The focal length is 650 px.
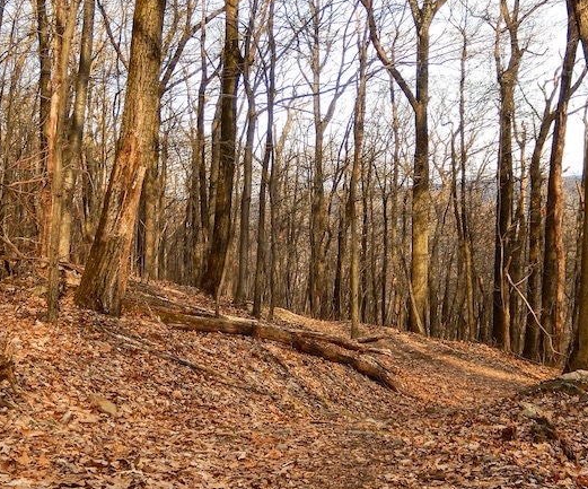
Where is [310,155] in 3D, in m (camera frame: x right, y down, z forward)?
(0.85, -4.49, 32.47)

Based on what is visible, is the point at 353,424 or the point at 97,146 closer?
the point at 353,424

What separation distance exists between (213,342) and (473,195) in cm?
2728

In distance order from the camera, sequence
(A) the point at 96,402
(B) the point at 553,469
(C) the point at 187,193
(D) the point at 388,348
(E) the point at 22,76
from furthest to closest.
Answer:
(C) the point at 187,193 > (E) the point at 22,76 > (D) the point at 388,348 > (A) the point at 96,402 > (B) the point at 553,469

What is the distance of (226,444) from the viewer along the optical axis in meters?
6.92

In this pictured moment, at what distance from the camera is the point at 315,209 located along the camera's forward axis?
27226mm

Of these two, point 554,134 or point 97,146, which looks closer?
point 554,134

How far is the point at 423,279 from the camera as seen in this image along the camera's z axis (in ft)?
62.5

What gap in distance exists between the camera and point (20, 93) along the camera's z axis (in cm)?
2958

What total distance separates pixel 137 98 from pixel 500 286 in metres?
15.6

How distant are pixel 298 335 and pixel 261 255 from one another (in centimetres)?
293

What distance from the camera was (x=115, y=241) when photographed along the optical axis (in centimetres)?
960

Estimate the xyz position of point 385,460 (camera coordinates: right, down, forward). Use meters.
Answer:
(0.91, 2.13, 6.52)

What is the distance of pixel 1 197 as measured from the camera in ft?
33.9

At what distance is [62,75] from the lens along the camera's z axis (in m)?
8.35

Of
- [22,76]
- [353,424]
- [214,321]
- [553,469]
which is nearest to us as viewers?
[553,469]

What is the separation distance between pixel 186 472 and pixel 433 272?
29.4 metres

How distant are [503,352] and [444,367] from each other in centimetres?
510

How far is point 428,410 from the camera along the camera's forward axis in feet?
33.1

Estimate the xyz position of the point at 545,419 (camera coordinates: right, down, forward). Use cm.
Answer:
(262, 181, 681)

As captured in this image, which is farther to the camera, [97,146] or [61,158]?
[97,146]

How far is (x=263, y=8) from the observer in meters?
13.9

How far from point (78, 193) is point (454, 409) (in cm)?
2009
